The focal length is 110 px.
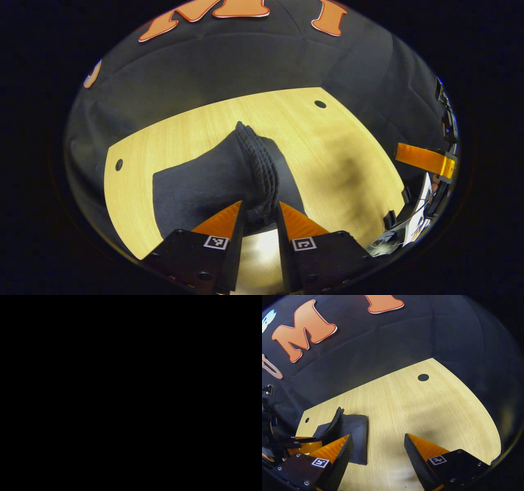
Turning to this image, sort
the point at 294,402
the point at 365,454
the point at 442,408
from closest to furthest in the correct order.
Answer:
the point at 365,454
the point at 442,408
the point at 294,402

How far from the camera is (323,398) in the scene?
2.052 ft

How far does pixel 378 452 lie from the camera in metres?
0.280

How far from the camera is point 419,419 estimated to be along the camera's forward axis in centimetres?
32.9

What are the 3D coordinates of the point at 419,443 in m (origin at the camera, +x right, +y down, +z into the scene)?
(0.037, 0.073, 0.114)

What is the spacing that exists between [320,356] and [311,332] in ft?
0.501

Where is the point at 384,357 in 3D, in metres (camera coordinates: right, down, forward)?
(-0.038, -0.201, 0.479)

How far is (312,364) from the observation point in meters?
0.395

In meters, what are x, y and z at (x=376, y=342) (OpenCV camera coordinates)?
(-0.065, -0.258, 0.402)

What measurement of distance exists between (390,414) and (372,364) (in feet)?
0.972

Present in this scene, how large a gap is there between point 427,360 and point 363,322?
420 millimetres

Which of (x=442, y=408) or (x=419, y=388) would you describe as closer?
(x=442, y=408)

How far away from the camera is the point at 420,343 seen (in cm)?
45.4

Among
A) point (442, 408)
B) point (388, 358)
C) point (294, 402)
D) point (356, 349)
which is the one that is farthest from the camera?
point (294, 402)

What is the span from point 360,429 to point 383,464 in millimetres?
163

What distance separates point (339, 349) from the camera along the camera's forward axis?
382mm

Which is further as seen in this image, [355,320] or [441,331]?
[441,331]

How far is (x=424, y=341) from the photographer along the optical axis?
44.4cm

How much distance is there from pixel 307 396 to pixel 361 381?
0.472m

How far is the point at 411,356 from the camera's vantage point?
0.510m

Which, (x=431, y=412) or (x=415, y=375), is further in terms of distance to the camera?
(x=415, y=375)

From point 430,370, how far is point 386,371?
24.5cm

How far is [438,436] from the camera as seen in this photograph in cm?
26.5
